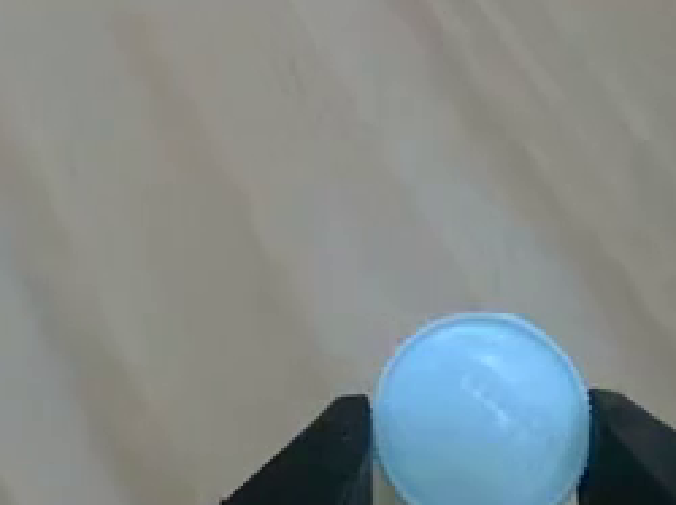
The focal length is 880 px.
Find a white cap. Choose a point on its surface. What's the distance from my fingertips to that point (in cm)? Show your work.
Where the fingertips would meet: pixel (469, 436), depth ≈ 10.9 cm
White cap: pixel (485, 398), depth ≈ 10.0 cm
Ahead = object depth - fingertip depth = 10.0 - 10.9 = -0.9 cm
Right of the fingertips ≈ 0.1 cm
Down from the fingertips ≈ -0.6 cm
Straight-line distance = √(ahead² + right² + down²) = √((-0.9)² + 0.1² + (-0.6)²) = 1.1 cm
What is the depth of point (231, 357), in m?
0.17
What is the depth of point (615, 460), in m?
0.09
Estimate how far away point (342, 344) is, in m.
0.17
